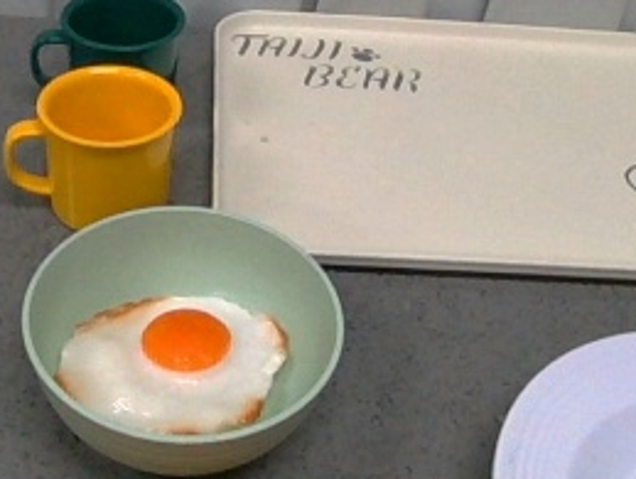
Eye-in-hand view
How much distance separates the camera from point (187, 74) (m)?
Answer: 0.682 meters
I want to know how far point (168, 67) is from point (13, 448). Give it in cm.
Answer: 25.7 centimeters
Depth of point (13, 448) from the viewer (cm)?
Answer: 41.9 centimeters
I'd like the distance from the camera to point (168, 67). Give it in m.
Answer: 0.584 meters
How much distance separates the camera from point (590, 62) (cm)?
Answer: 75.2 centimeters
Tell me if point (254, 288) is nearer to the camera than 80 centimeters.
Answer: Yes
